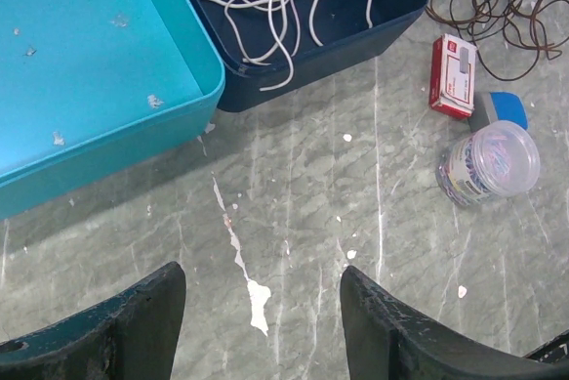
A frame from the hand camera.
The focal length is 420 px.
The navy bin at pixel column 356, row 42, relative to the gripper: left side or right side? right
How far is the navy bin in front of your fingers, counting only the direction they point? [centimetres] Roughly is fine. 21cm
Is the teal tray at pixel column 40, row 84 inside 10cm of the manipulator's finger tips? no
